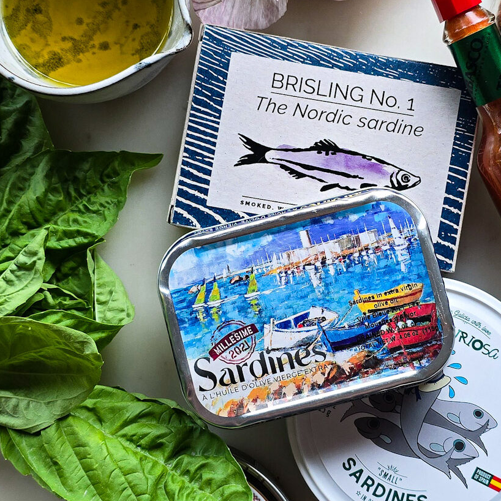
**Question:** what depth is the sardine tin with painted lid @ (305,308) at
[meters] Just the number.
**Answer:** 0.312

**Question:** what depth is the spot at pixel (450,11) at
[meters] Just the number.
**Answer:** 0.310

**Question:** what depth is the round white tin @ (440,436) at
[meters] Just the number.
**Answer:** 0.333

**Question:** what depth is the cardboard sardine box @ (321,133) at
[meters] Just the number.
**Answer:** 0.340

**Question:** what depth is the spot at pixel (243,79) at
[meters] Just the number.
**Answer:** 0.339

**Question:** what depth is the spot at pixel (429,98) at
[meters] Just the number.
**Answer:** 0.340

